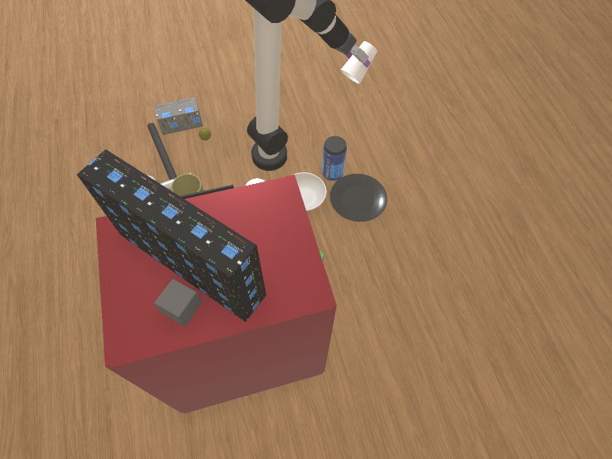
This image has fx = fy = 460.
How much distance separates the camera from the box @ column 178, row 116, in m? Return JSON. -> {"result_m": 1.52}
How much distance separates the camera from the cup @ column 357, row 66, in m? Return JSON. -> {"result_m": 1.44}
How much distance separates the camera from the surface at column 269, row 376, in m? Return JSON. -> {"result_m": 1.05}
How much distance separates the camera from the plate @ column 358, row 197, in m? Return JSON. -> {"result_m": 1.45}
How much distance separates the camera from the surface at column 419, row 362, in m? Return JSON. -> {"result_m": 1.21}
